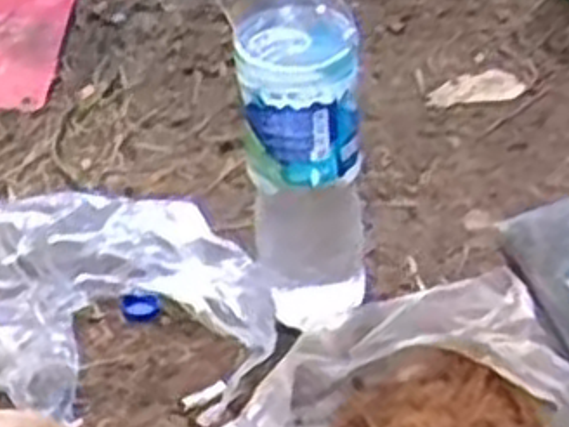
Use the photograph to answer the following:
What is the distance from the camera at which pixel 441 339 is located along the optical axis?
84.0 centimetres

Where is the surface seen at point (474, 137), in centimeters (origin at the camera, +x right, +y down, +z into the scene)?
(17.5, -7.0, 116.0)

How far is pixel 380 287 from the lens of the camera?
102.6cm

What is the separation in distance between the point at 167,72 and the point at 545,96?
14.77 inches

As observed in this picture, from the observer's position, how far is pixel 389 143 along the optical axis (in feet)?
3.78

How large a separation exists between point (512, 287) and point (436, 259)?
9.1 centimetres

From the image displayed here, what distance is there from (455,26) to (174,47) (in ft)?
0.96

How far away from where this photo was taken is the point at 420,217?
1082 mm

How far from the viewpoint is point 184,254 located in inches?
37.85

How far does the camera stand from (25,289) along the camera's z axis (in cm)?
90.6

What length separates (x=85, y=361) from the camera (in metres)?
0.94

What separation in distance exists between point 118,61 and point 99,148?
145 mm

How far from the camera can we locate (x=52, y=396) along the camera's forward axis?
899 millimetres

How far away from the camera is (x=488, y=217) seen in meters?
1.08

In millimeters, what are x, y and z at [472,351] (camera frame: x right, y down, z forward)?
(126, 93, 837)

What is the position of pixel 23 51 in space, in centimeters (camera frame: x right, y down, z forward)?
(-27.8, -17.3, 129.9)

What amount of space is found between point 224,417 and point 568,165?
16.81 inches
